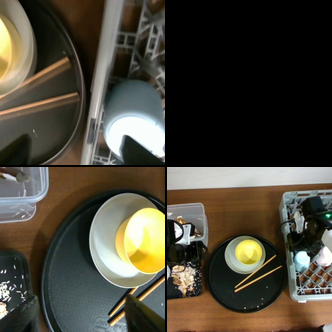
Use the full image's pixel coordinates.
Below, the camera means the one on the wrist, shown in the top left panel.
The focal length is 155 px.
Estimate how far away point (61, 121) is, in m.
0.277
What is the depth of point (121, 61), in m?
0.224
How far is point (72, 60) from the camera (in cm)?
24.1
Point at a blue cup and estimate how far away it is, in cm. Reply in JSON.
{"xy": [133, 119], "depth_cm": 13.9}
